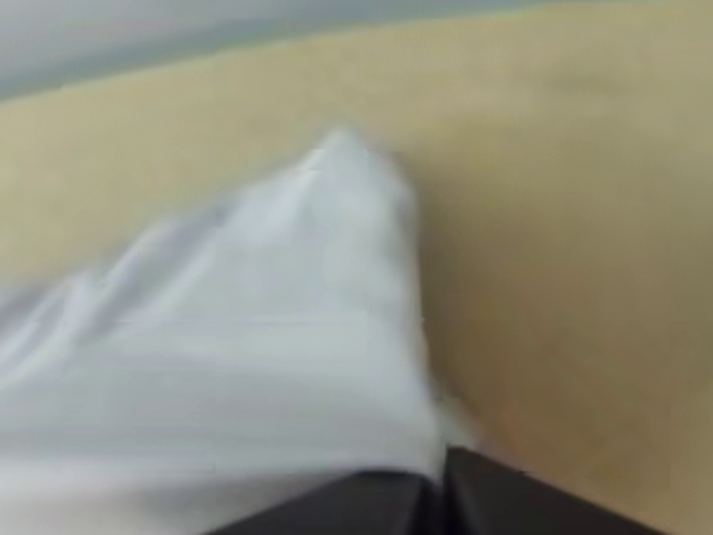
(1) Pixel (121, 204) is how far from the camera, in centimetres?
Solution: It's about 27.3cm away.
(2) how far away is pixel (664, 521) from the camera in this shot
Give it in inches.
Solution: Around 7.7in.
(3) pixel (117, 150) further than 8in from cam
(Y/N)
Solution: Y
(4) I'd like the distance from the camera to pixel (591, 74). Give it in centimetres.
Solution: Depth: 26.8cm.
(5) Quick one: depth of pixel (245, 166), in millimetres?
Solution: I'd estimate 272mm.
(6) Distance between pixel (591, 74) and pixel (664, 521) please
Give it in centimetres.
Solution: That's roughly 15.3cm.
